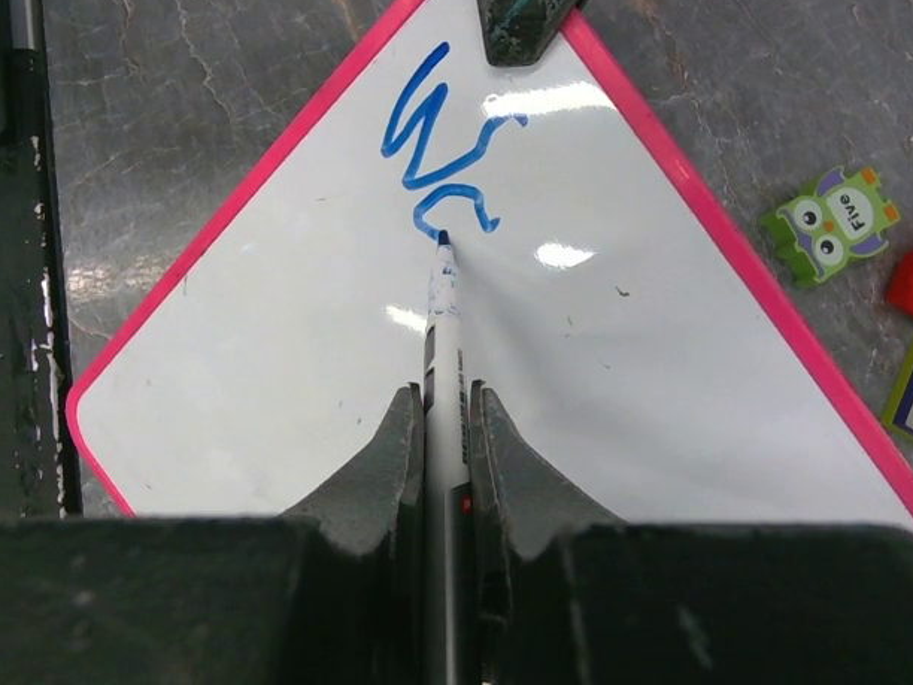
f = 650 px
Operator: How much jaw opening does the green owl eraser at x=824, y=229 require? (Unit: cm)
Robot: My estimate is 6.9 cm.
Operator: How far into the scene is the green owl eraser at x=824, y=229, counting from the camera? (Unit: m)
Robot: That's 0.362 m.
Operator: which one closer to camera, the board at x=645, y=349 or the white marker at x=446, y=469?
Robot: The white marker is nearer.
